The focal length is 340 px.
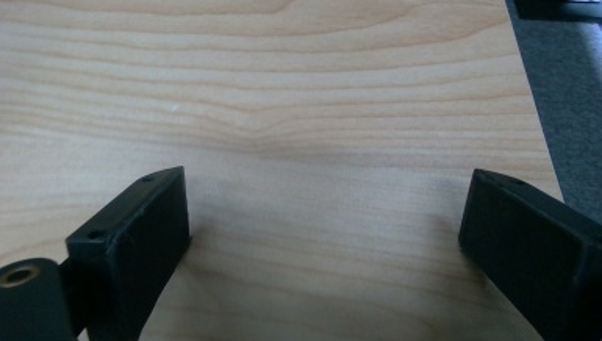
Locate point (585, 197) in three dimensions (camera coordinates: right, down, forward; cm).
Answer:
(64.2, 6.2, 78.3)

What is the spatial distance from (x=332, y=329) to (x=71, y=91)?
0.408ft

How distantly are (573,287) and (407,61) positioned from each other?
0.097 m

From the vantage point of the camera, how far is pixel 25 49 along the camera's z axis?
0.135 metres

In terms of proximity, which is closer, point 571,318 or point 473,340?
point 571,318

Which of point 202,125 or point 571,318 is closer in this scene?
point 571,318

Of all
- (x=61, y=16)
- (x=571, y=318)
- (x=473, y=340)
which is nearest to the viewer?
(x=571, y=318)

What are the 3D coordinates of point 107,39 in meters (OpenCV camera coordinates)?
(-0.081, -0.054, 0.138)

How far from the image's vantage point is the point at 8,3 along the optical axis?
14.7 centimetres

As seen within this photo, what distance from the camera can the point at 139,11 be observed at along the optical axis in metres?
0.146

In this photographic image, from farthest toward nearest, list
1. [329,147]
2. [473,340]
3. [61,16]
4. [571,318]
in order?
[61,16] > [329,147] > [473,340] > [571,318]

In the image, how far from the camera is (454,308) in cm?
9.3

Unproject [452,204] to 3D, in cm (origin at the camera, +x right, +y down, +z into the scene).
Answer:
(4.7, 1.1, 10.8)

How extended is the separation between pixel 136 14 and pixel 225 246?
0.113 meters

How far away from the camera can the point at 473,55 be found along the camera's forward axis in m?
0.138

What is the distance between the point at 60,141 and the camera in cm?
11.5

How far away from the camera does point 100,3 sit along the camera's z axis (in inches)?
5.85

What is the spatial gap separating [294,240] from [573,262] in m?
0.064

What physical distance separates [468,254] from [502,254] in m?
0.023

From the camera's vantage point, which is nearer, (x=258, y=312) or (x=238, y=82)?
(x=258, y=312)

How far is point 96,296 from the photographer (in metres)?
0.060

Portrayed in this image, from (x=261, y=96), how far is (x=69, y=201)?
7.3cm

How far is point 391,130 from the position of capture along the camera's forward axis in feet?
0.394
